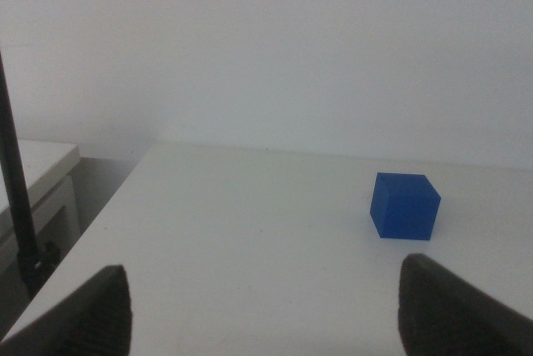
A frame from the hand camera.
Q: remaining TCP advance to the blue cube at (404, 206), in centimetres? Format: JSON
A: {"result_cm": 30.6}
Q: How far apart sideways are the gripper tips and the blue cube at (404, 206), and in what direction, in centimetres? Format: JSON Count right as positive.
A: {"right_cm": 14.5}
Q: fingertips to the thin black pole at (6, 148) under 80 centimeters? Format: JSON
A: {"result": true}
